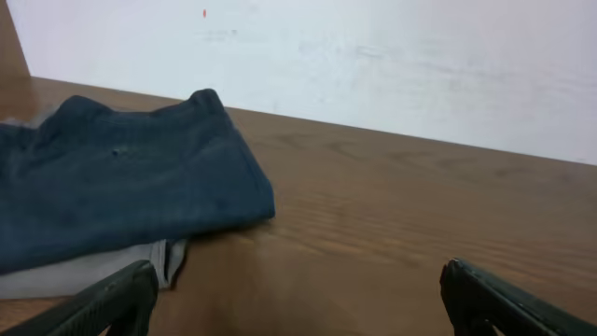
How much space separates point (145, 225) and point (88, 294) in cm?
19.6

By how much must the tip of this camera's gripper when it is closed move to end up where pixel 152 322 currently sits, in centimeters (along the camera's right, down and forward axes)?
(-11.6, 8.7, 14.1)

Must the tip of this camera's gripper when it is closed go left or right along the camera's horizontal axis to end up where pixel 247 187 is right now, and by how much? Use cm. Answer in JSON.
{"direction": "left", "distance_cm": 5.0}

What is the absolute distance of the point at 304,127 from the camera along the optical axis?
58.7 centimetres

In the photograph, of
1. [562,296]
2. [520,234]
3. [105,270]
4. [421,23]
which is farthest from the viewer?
[421,23]

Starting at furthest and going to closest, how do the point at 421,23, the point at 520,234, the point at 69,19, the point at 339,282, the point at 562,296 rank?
the point at 69,19, the point at 421,23, the point at 520,234, the point at 562,296, the point at 339,282

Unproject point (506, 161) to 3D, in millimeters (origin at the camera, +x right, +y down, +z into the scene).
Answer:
(403, -15, 590)

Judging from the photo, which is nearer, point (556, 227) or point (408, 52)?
point (556, 227)

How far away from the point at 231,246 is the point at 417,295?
19.1 cm

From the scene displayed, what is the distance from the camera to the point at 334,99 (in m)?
0.588

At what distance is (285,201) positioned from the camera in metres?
0.389

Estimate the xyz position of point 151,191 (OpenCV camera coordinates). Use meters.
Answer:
(-0.133, 0.021, 0.270)

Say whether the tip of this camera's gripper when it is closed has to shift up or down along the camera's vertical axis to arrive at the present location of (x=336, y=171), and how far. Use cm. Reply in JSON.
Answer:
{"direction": "up", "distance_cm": 3.0}

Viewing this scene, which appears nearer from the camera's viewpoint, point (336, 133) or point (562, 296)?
point (562, 296)

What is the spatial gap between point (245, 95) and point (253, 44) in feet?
0.322

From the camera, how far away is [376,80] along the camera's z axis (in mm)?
564

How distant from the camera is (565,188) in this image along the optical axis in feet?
1.730

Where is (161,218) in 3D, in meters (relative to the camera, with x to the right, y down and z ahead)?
(-0.117, 0.042, 0.254)

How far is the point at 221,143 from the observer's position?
0.333 m

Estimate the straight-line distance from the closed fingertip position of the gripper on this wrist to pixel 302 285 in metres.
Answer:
0.205

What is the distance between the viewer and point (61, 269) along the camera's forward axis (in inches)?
9.37

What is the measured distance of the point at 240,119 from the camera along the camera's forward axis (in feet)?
1.880

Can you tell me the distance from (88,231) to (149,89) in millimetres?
447

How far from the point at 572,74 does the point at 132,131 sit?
721 mm

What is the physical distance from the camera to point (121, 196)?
263 mm

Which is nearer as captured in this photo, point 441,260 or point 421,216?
point 441,260

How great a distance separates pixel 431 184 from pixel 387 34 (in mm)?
267
